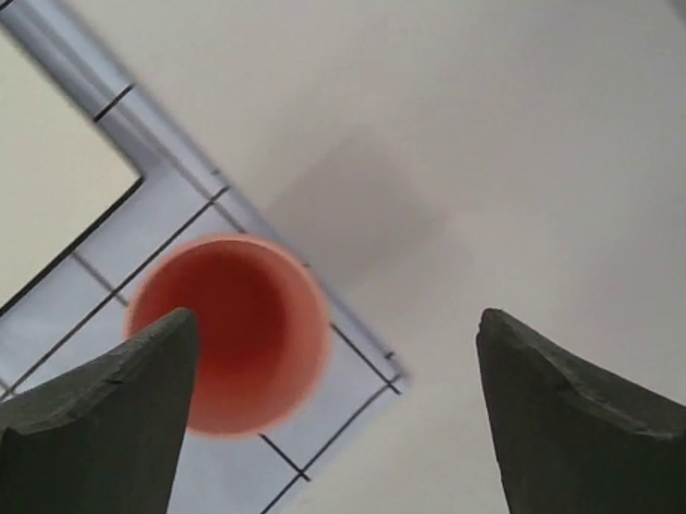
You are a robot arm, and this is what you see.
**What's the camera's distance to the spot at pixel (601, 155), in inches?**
17.1 in

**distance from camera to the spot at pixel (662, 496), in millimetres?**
65 mm

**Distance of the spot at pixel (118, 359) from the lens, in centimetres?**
10.6 cm

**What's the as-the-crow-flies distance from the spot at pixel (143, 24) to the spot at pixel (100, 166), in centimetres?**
9.4 cm

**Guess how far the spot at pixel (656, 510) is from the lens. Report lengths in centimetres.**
6.6 cm

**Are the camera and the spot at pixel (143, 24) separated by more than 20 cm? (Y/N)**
Y

